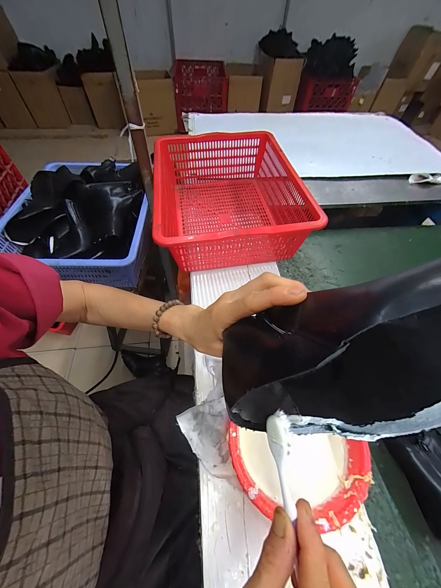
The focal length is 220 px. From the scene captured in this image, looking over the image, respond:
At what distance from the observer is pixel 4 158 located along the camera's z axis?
1534 mm

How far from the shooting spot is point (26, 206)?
0.62m

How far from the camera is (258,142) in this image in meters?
0.73

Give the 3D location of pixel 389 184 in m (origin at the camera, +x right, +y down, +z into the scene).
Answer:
(0.660, -0.428, 0.863)

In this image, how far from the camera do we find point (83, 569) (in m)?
0.20

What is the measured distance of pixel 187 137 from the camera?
69.4 cm

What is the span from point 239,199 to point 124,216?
1.244 feet

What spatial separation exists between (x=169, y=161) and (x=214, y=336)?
71.0cm

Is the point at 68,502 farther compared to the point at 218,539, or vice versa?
the point at 218,539

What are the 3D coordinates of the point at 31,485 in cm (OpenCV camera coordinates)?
(-13.1, 13.3, 15.3)

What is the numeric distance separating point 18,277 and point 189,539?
1.522 ft

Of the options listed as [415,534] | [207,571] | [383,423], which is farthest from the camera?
[415,534]

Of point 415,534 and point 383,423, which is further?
point 415,534

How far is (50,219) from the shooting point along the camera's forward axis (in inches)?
23.70

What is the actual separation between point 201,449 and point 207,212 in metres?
0.64

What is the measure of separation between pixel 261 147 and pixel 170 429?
85.1cm

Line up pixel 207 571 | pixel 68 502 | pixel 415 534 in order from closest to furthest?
pixel 68 502 → pixel 207 571 → pixel 415 534

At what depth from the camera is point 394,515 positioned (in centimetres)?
35.0

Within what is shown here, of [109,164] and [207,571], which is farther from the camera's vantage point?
[109,164]

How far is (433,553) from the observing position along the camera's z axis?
0.33 m

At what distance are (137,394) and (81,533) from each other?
0.848 feet

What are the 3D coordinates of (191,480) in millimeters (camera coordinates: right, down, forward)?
(-53, 339, 403)

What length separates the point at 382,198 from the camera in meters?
0.84
